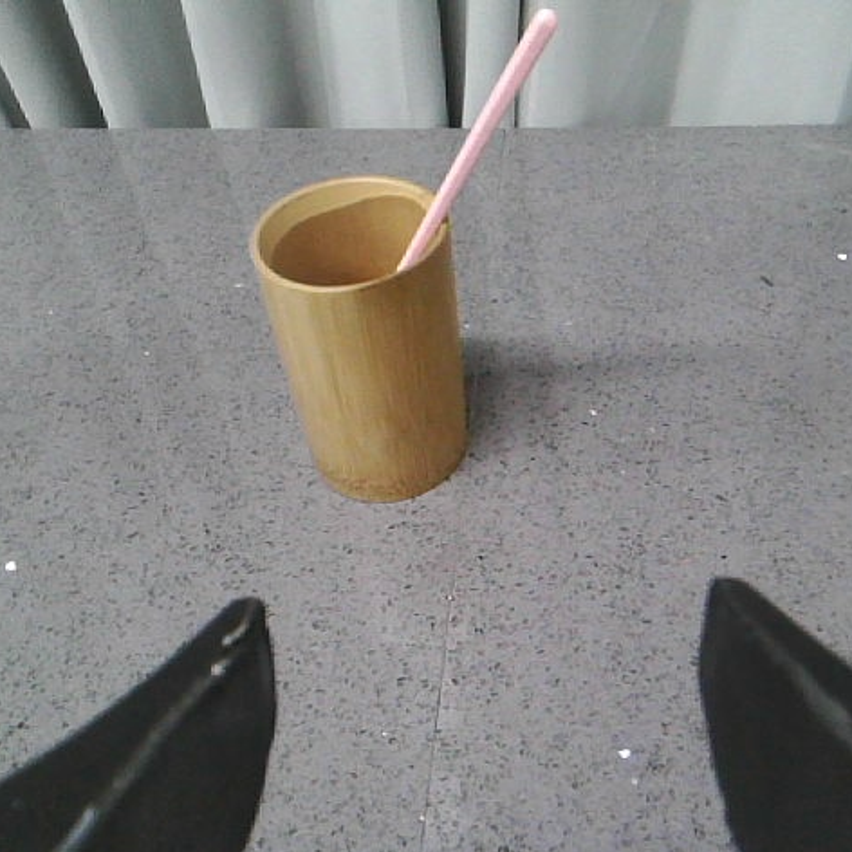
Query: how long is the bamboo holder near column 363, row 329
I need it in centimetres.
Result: Approximately 14.8 centimetres.
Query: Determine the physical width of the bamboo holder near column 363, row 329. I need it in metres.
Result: Around 0.075 metres, I'd say.
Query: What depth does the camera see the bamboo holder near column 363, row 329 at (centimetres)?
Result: It's roughly 34.5 centimetres from the lens.
